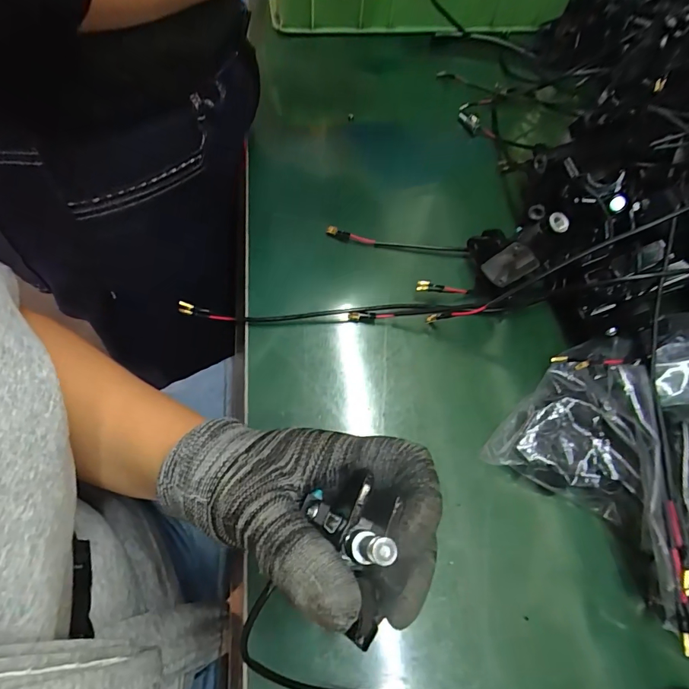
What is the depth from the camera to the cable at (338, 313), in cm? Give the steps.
Opposite edges: (177, 311), (494, 313)
Real span parallel to the image plane ≈ 25.2 cm
Apparent span = √((494 - 177)² + (313 - 311)²) = 317 px
Focal length ≈ 430 px
Depth = focal length · real span / apparent span = 430 · 25.2 / 317 = 34.2 cm
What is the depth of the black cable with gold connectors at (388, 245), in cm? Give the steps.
Opposite edges: (325, 232), (468, 254)
Real span parallel to the image plane ≈ 13.1 cm
Apparent span = √((468 - 325)² + (254 - 232)²) = 145 px
Depth = focal length · real span / apparent span = 430 · 13.1 / 145 = 38.8 cm
